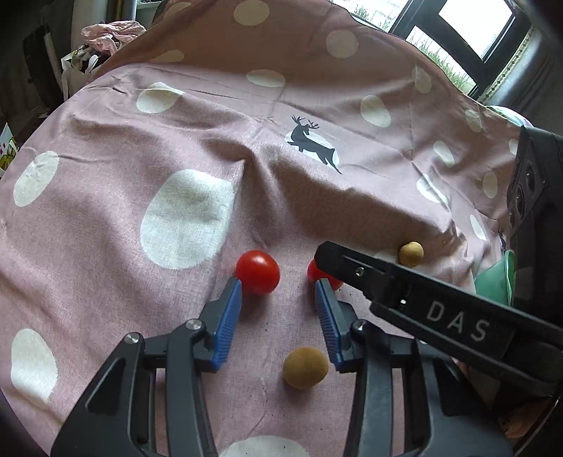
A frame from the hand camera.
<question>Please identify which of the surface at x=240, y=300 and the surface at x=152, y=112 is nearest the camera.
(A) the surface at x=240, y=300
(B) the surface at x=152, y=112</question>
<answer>(A)</answer>
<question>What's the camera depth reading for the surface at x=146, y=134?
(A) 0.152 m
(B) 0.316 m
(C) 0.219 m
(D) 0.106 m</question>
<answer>(A)</answer>
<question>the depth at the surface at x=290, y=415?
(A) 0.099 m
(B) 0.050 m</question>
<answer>(A)</answer>
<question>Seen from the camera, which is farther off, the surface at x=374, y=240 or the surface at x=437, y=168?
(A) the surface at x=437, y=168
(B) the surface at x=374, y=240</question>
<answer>(A)</answer>
